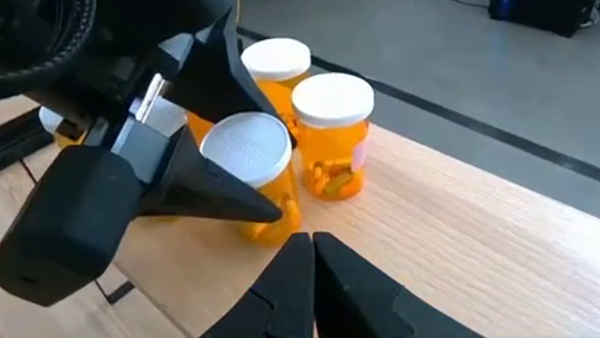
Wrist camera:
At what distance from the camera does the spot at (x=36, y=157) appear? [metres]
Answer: The spot at (x=36, y=157) sits about 0.570 m away.
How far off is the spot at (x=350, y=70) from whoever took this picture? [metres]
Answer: It's 2.346 m away.
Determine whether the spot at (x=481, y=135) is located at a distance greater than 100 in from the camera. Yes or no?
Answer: No.
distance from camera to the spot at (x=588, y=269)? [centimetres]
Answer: The depth is 23.0 cm.
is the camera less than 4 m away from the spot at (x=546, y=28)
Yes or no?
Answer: Yes.
